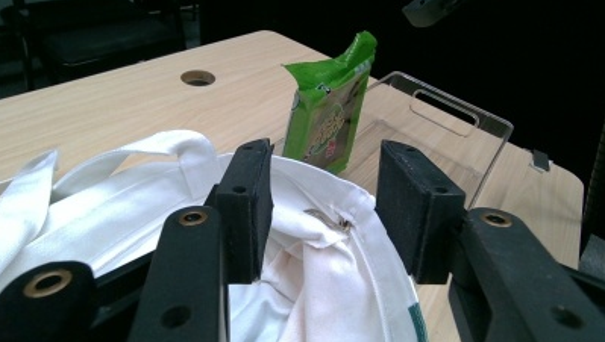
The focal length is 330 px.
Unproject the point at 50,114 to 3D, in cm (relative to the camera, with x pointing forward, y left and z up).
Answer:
(37.0, 28.5, 6.5)

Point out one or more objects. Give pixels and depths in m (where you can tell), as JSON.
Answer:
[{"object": "green snack packet", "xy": [326, 115]}, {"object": "white tote bag", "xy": [134, 183], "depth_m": 0.205}, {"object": "clear plastic tray", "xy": [445, 115]}]

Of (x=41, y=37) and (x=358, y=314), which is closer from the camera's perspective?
(x=358, y=314)

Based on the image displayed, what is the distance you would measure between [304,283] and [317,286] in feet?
0.037

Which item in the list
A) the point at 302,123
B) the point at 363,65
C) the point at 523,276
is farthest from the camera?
the point at 363,65

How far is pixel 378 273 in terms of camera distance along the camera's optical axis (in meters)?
0.202

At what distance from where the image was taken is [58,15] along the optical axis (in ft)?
3.093

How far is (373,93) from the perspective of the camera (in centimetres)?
53.6

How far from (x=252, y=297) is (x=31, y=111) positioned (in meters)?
0.337

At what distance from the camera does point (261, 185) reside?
89mm

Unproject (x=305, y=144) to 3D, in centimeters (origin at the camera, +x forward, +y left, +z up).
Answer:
(26.0, -0.2, 2.1)

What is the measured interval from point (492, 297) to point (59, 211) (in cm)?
21.8

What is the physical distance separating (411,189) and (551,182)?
46.1cm

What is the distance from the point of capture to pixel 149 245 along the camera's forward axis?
208mm

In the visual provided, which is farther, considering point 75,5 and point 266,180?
point 75,5

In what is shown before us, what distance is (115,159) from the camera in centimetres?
20.5

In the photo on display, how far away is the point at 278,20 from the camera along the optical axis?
1375mm

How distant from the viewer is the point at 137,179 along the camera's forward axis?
20.7 cm
